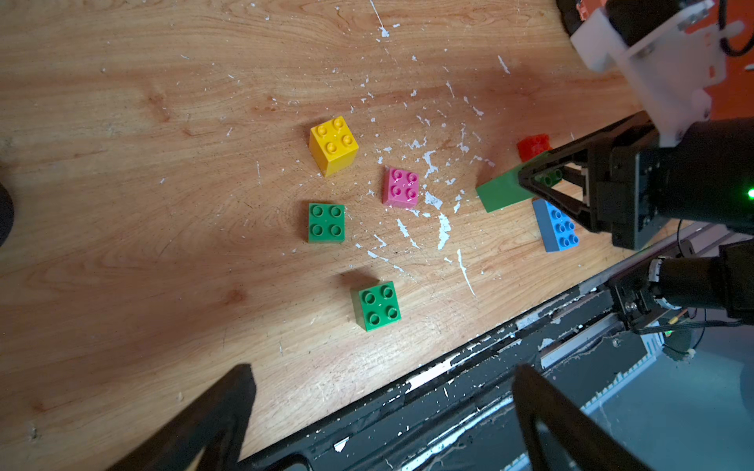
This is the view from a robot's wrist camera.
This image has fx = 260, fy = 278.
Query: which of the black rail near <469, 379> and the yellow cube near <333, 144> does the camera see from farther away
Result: the black rail
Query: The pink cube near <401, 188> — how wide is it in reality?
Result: 4 cm
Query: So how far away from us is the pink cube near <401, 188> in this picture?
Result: 26 cm
